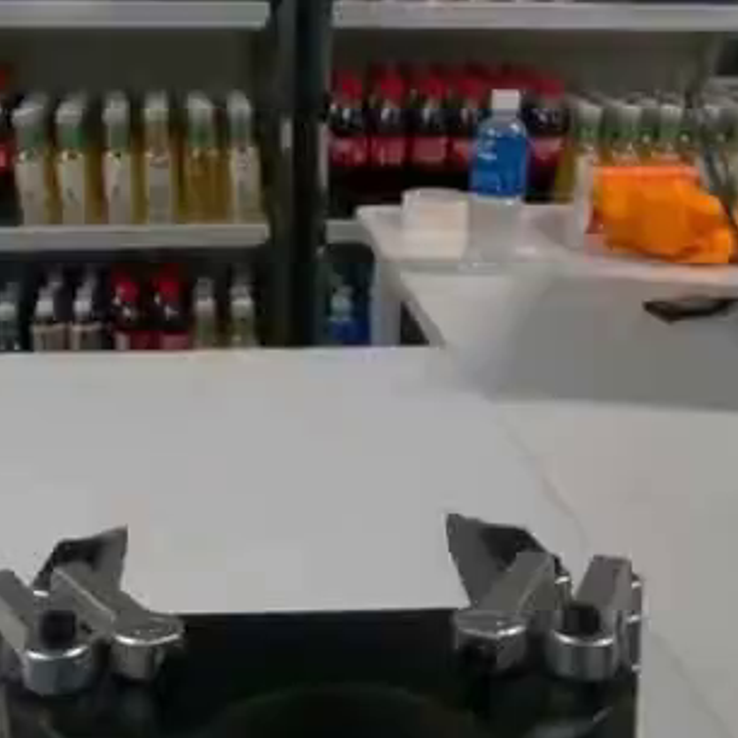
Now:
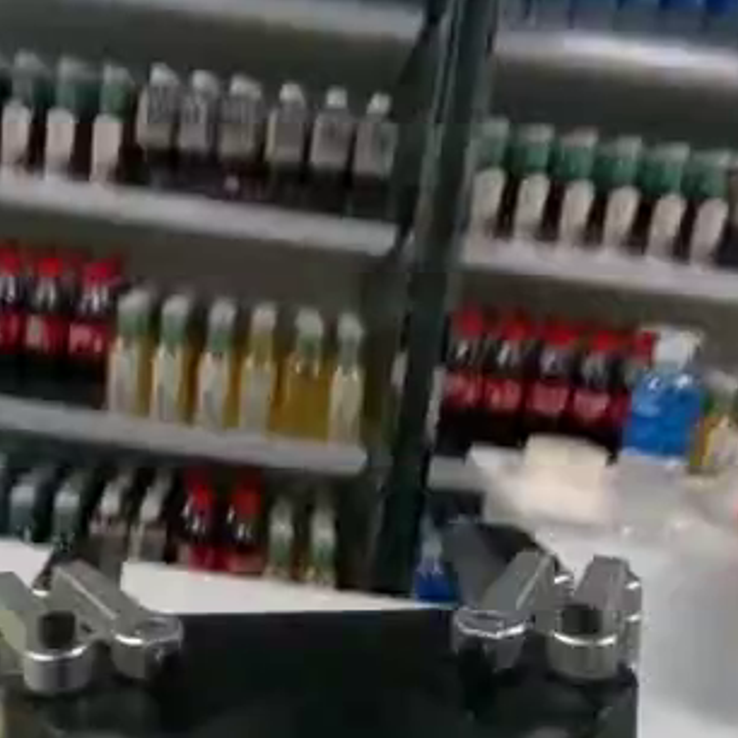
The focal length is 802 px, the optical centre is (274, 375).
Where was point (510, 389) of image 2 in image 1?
[394, 144]
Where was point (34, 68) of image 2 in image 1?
out of view
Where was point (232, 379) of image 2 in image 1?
[136, 174]
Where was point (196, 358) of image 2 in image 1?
[98, 158]
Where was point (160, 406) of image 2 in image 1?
[72, 210]
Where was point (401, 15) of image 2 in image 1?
out of view
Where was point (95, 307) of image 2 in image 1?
out of view
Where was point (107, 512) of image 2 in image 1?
[44, 314]
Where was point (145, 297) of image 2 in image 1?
[38, 105]
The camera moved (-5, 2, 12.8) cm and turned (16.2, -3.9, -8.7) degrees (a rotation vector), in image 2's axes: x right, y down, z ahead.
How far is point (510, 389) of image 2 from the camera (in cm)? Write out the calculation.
Match in image 1: (394, 144)
Lens distortion: small
Corrected for the turn = (394, 144) rotated by (-16.2, 3.9, 8.7) degrees = (461, 399)
Parallax in x = 461 - 510 = -49 px
Pixels from centre = 461 - 274 = 187 px
Depth = (focal length * move right - pixels from centre * move ahead) / parallax = (802 * (-5) - 187 * 12.8) / (-49) = (-4010 - 2393.6) / (-49) = -6403.6 / (-49) = 130.7 cm
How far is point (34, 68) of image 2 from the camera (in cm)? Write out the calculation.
Match in image 1: out of view, so can't triangulate
Depth by eye ≈ 130.0 cm
